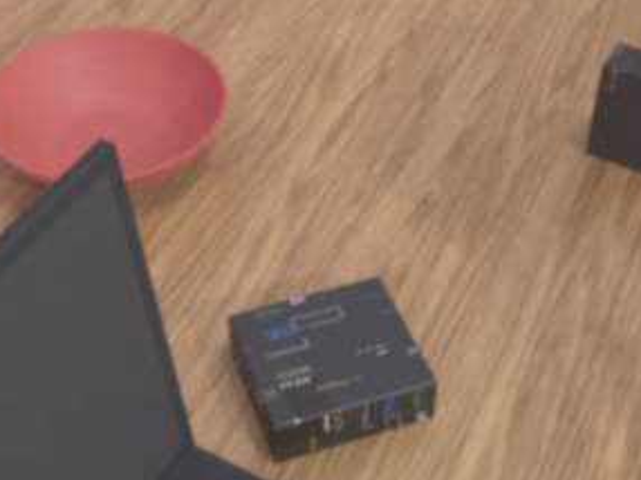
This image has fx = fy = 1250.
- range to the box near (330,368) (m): 0.637
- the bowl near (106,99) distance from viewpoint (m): 0.825
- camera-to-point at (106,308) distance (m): 0.528
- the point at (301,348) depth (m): 0.646
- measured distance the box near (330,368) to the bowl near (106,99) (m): 0.287
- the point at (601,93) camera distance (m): 0.764
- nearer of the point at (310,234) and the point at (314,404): point at (314,404)
